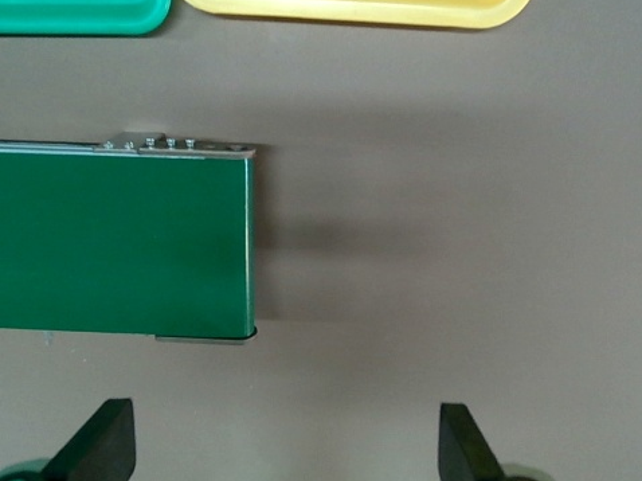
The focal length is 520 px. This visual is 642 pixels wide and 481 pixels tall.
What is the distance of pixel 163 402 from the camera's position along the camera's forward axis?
21.38 inches

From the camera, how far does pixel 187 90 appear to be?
1.375ft

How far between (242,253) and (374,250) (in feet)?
0.420

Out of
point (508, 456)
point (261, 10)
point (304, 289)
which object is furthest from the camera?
point (508, 456)

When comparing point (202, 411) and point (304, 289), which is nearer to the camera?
point (304, 289)

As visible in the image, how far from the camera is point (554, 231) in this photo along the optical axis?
45.8 cm

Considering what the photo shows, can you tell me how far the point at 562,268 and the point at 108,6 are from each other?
44.1 centimetres

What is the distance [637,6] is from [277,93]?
11.20 inches

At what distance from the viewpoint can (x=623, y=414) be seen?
0.533 metres

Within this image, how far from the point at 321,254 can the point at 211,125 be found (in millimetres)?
148

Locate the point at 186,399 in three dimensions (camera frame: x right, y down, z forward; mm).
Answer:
(-139, 164, 541)

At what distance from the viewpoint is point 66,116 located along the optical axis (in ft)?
1.409

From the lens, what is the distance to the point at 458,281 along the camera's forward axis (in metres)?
0.479

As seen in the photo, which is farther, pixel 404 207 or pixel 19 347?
pixel 19 347

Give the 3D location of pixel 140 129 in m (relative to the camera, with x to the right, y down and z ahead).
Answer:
(-0.151, -0.093, 0.433)

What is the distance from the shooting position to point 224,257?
401 mm

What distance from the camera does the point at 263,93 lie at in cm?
41.8

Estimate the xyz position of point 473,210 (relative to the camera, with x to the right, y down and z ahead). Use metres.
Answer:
(0.133, -0.027, 0.452)

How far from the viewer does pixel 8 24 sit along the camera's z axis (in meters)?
0.381

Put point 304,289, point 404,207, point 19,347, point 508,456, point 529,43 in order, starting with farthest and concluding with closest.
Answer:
point 508,456, point 19,347, point 304,289, point 404,207, point 529,43

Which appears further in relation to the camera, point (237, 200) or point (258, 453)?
point (258, 453)

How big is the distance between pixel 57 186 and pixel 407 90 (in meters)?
0.277

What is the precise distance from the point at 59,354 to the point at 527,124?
0.490 meters
